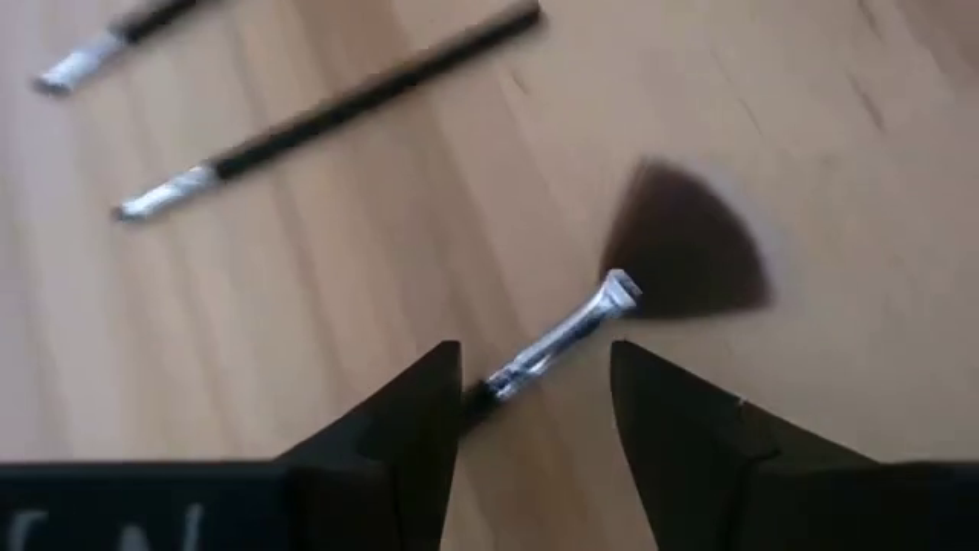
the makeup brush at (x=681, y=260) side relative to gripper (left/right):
right
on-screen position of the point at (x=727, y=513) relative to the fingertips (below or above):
below
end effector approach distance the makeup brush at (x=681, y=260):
11 mm
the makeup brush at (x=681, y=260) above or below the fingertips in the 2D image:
above
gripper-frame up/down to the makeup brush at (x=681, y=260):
21 mm up
